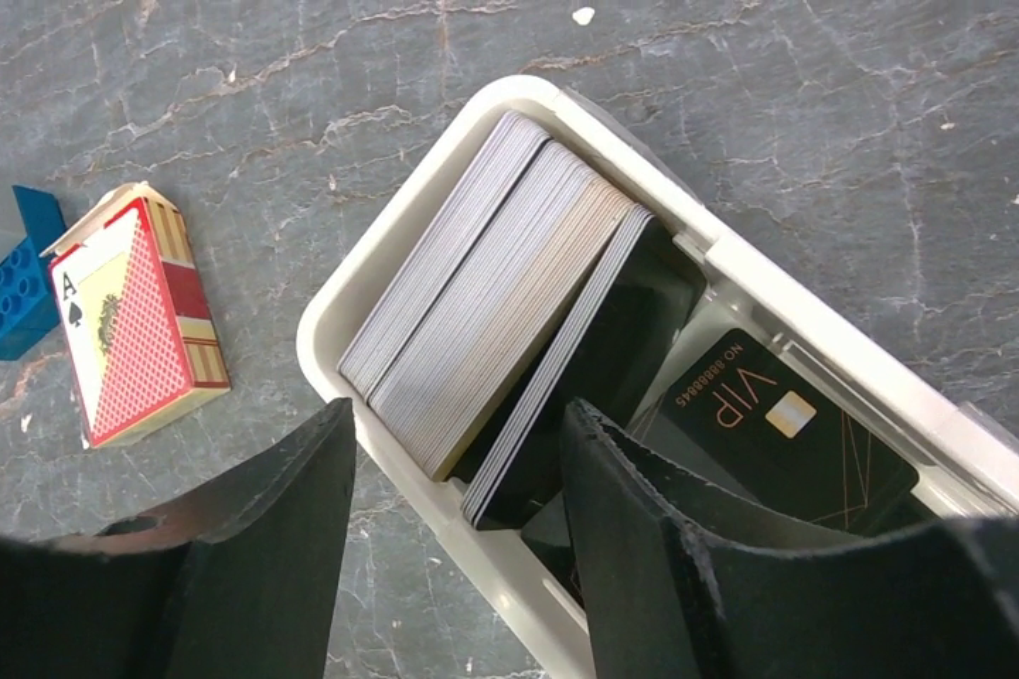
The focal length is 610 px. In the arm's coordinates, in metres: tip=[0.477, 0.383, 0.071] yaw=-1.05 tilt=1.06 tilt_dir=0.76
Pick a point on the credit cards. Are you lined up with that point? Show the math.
Credit cards: at (504, 285)
Where the gripper would land, going straight down: (462, 410)
Error right in the picture ≈ 0.012 m
Error up in the picture ≈ 0.030 m
Picture right, in the arm's axes = (cos(yaw), sin(yaw)) = (cos(-1.05), sin(-1.05)) = (0.498, -0.867)
Picture up, in the arm's axes = (-sin(yaw), cos(yaw)) = (0.867, 0.498)
Move = error right × picture right + error up × picture up = 0.012 × (0.498, -0.867) + 0.030 × (0.867, 0.498) = (0.032, 0.005) m
New position = tip + move = (0.477, 0.383) + (0.032, 0.005) = (0.509, 0.388) m
Length of the move = √(0.032² + 0.005²) = 0.032 m
Lined up (within 0.02 m)? 0.032 ≥ 0.02, so no
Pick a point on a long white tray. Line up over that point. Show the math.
Long white tray: at (336, 326)
Where the gripper would land, going straight down: (462, 410)
Error right in the picture ≈ -0.036 m
Error up in the picture ≈ 0.023 m
Picture right, in the arm's axes = (cos(yaw), sin(yaw)) = (cos(-1.05), sin(-1.05)) = (0.498, -0.867)
Picture up, in the arm's axes = (-sin(yaw), cos(yaw)) = (0.867, 0.498)
Move = error right × picture right + error up × picture up = -0.036 × (0.498, -0.867) + 0.023 × (0.867, 0.498) = (0.002, 0.043) m
New position = tip + move = (0.477, 0.383) + (0.002, 0.043) = (0.479, 0.426) m
Length of the move = √(0.002² + 0.043²) = 0.043 m
Lined up to begin with (within 0.02 m)? 0.043 ≥ 0.02, so no
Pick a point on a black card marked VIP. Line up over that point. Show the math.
Black card marked VIP: at (772, 418)
Where the gripper would land, going straight down: (462, 410)
Error right in the picture ≈ 0.072 m
Error up in the picture ≈ -0.002 m
Picture right, in the arm's axes = (cos(yaw), sin(yaw)) = (cos(-1.05), sin(-1.05)) = (0.498, -0.867)
Picture up, in the arm's axes = (-sin(yaw), cos(yaw)) = (0.867, 0.498)
Move = error right × picture right + error up × picture up = 0.072 × (0.498, -0.867) + (-0.002) × (0.867, 0.498) = (0.034, -0.063) m
New position = tip + move = (0.477, 0.383) + (0.034, -0.063) = (0.511, 0.320) m
Length of the move = √(0.034² + (-0.063)²) = 0.072 m
Lined up to begin with (within 0.02 m)? 0.072 ≥ 0.02, so no
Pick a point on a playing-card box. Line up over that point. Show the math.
Playing-card box: at (143, 317)
Where the gripper would land, going straight down: (462, 410)
Error right in the picture ≈ -0.161 m
Error up in the picture ≈ 0.039 m
Picture right, in the arm's axes = (cos(yaw), sin(yaw)) = (cos(-1.05), sin(-1.05)) = (0.498, -0.867)
Picture up, in the arm's axes = (-sin(yaw), cos(yaw)) = (0.867, 0.498)
Move = error right × picture right + error up × picture up = -0.161 × (0.498, -0.867) + 0.039 × (0.867, 0.498) = (-0.046, 0.159) m
New position = tip + move = (0.477, 0.383) + (-0.046, 0.159) = (0.431, 0.542) m
Length of the move = √((-0.046)² + 0.159²) = 0.166 m
Lined up to begin with (within 0.02 m)? 0.166 ≥ 0.02, so no
